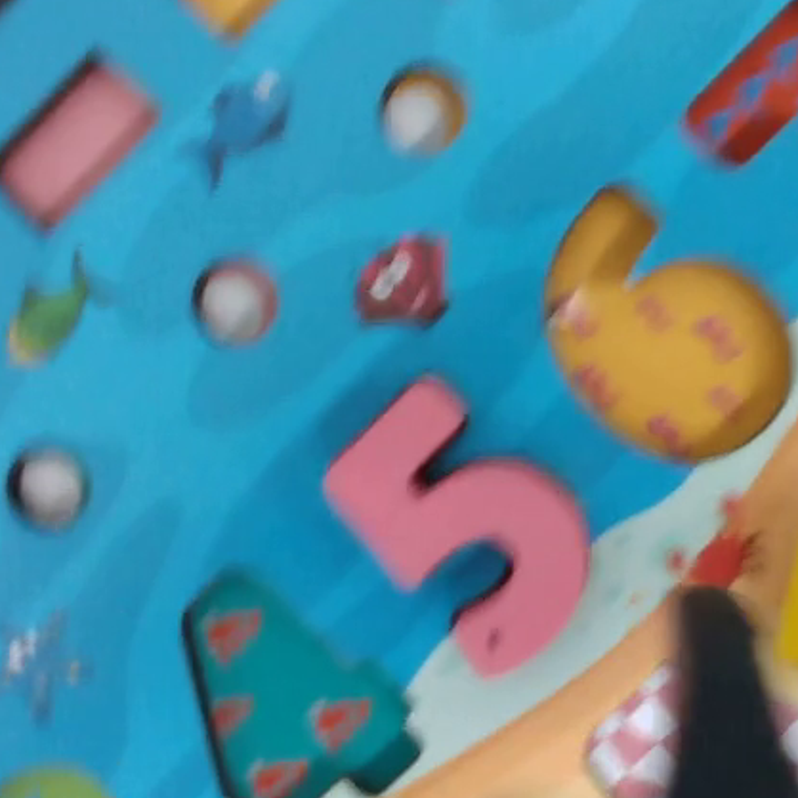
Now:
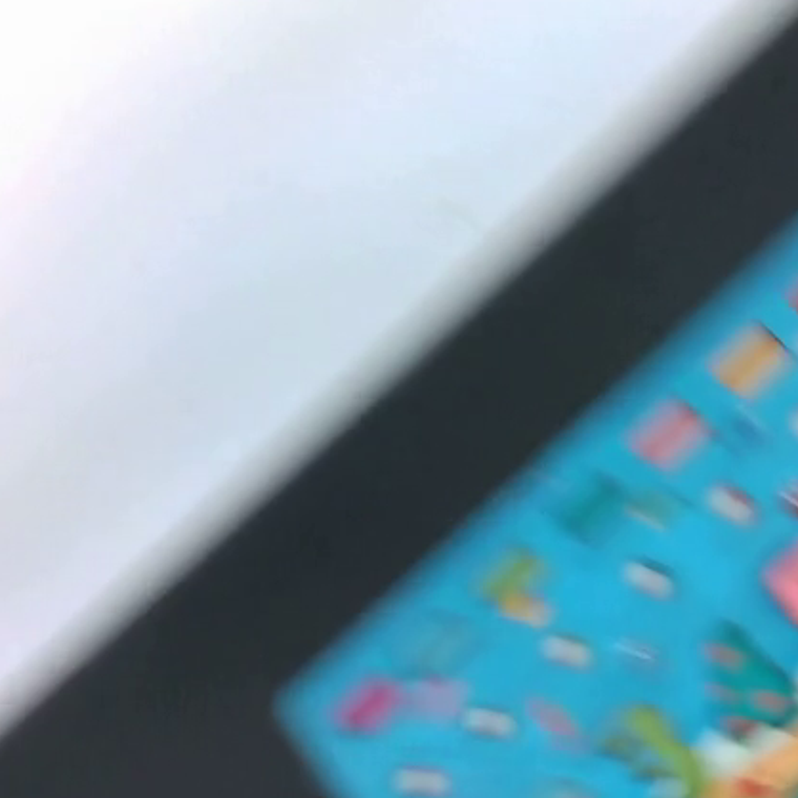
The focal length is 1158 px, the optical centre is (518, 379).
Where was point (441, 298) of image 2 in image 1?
out of view
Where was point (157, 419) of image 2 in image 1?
out of view
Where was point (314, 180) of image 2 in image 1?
out of view
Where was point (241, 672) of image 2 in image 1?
out of view
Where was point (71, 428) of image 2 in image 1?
out of view
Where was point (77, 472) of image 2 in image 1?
out of view
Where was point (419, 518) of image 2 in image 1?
out of view
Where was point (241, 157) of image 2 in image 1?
out of view
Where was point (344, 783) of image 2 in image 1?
out of view
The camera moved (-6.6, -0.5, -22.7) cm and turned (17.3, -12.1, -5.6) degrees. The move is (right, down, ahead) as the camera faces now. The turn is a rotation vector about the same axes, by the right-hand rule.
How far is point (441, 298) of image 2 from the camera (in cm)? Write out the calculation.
Match in image 1: out of view, so can't triangulate
Depth ≈ 44.3 cm
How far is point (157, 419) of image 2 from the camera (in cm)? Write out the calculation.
Match in image 1: out of view, so can't triangulate
Depth ≈ 43.5 cm
